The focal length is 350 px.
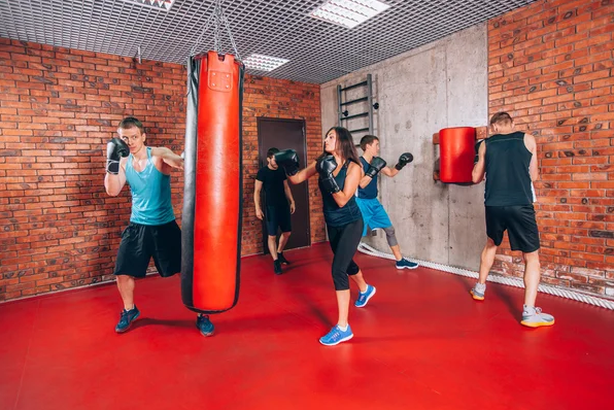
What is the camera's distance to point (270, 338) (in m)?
2.61

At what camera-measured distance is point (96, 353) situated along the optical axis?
248 centimetres

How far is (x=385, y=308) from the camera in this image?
3.09 metres

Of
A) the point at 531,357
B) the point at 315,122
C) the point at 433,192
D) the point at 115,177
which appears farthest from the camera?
the point at 315,122

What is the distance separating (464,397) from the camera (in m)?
1.84

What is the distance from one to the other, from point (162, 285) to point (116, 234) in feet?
2.93

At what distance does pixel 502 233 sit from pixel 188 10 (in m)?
3.33

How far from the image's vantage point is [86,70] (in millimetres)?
4074

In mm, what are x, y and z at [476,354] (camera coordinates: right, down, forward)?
(1084, 959, 2254)

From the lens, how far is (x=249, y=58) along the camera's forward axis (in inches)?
181

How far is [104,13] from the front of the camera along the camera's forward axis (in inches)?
124

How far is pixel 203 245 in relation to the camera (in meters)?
1.93

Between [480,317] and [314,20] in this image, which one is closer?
[480,317]

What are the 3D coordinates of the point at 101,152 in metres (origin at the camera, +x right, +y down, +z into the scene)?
(-2.43, -0.61, 4.17)

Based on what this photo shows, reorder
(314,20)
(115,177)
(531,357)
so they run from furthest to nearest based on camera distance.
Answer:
(314,20)
(115,177)
(531,357)

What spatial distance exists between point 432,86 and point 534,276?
2543 mm

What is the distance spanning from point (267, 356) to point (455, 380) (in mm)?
1162

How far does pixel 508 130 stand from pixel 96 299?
4.20 metres

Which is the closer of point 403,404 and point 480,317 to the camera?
point 403,404

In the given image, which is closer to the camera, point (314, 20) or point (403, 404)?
point (403, 404)

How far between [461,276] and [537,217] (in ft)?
3.24

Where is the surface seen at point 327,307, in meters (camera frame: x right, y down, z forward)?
(0.18, 0.92, 3.17)

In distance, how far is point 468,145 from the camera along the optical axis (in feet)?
11.7
